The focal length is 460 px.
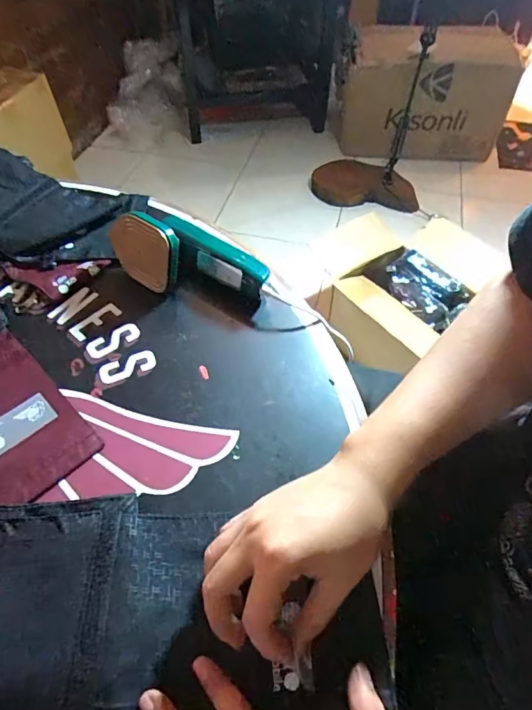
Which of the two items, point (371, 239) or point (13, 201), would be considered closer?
point (13, 201)

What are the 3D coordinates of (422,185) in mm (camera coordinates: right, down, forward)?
(553, -596, 1609)

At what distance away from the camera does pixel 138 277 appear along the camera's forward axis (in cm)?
54.2

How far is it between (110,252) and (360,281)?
648 mm

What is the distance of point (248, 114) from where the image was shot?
6.523 feet

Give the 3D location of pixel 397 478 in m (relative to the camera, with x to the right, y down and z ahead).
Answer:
(0.092, 0.086, 0.321)

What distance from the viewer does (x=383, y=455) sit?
324mm

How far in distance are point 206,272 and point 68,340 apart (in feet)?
0.56

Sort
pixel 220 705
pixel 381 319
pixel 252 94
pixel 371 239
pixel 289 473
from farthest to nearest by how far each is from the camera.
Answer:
pixel 252 94 → pixel 371 239 → pixel 381 319 → pixel 289 473 → pixel 220 705

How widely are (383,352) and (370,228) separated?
1.924 ft

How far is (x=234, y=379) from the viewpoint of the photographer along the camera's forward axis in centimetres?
46.4

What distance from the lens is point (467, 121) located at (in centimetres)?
162.1

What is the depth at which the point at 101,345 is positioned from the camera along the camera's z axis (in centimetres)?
49.6

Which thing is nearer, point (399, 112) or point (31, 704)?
point (31, 704)

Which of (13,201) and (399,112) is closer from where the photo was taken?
(13,201)

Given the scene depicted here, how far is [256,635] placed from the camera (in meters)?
0.28

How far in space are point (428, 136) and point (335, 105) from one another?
430 mm

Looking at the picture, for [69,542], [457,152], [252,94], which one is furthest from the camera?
[252,94]

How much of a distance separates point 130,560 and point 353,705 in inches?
7.14

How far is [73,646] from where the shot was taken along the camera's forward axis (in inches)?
12.42

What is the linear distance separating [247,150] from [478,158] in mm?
877

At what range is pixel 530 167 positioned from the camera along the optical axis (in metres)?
1.69

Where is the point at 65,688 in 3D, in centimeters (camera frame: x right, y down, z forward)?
(-13.4, 22.3, 30.6)
